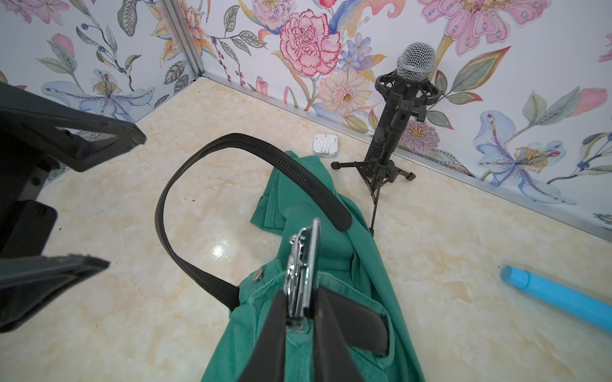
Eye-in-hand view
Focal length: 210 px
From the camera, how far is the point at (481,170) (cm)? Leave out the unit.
45.2
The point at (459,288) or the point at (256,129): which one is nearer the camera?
point at (459,288)
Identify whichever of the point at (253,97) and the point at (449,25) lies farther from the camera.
point at (253,97)
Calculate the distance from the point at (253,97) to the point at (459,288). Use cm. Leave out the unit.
64.6
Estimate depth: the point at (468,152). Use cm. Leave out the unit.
44.1
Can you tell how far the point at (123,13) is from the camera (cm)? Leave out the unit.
54.1
